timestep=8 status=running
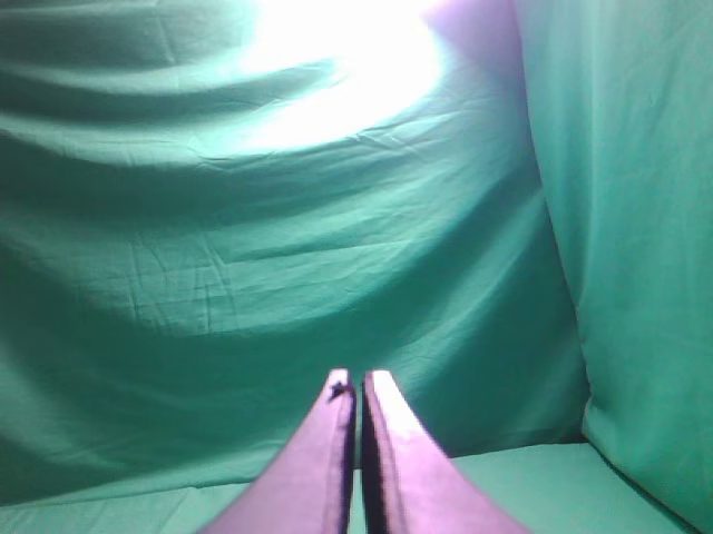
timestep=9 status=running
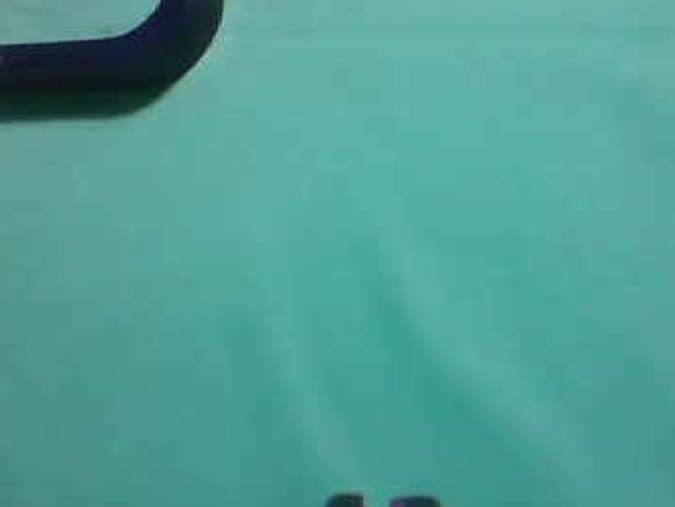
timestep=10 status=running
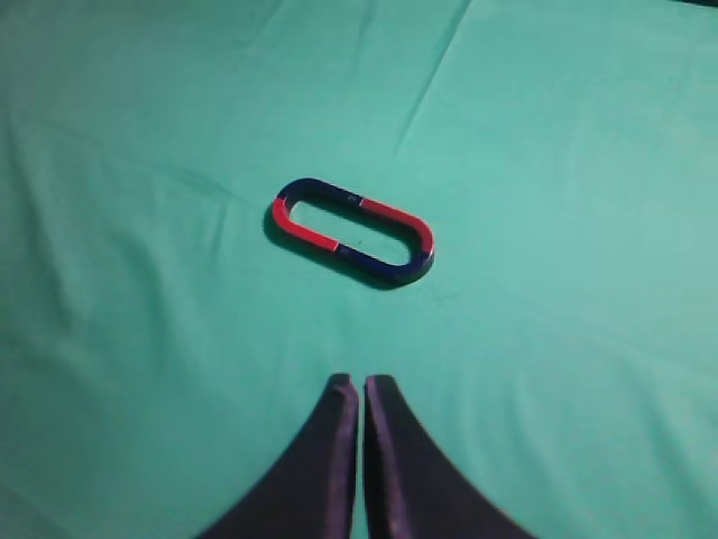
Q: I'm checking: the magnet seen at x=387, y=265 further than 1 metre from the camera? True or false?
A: False.
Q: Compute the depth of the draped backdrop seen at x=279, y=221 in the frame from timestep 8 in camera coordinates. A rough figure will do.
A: Roughly 0.67 metres.
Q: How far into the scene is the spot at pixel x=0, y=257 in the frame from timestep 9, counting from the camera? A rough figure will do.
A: About 0.33 metres.
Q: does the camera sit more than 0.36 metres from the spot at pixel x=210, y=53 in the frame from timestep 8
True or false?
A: True.
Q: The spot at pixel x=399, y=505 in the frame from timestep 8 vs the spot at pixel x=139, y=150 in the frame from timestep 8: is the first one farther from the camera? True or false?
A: False.
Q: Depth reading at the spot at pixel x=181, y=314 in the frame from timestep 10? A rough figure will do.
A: Roughly 0.49 metres.
